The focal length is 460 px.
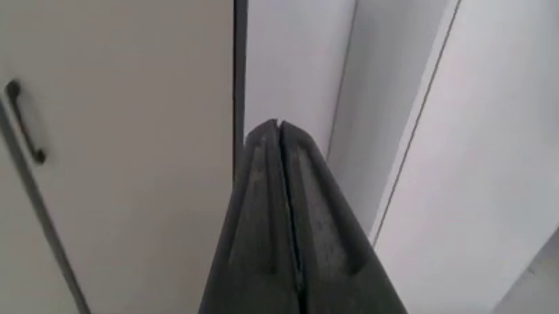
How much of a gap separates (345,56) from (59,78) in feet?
1.72

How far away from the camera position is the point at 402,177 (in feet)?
2.00

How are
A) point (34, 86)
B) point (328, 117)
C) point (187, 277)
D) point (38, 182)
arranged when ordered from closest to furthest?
point (34, 86), point (38, 182), point (187, 277), point (328, 117)

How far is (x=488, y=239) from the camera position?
73.0 centimetres

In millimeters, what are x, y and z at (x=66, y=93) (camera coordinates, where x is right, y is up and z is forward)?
(-232, 69, 478)

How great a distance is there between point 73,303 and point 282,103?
532 mm

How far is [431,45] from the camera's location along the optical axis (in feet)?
1.60

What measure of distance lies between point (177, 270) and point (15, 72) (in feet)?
1.28

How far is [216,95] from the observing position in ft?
1.60

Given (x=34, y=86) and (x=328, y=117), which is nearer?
(x=34, y=86)

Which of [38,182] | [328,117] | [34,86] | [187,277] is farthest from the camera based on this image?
[328,117]

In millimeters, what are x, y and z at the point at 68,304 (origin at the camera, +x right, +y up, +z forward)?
(-375, -264, 782)

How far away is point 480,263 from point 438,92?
38.5cm

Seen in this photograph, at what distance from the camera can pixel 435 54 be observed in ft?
1.62

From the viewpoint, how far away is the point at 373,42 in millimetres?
680

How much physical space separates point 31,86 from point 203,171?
0.715 feet

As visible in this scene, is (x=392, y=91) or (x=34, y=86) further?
(x=392, y=91)

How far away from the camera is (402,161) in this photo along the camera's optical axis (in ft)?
1.97

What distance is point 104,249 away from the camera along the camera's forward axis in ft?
2.21

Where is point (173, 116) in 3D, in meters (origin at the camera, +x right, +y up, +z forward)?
(-0.120, 0.046, 0.505)

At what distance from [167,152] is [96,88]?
113 mm

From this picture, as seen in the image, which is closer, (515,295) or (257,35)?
(257,35)

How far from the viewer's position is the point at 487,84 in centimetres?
51.6
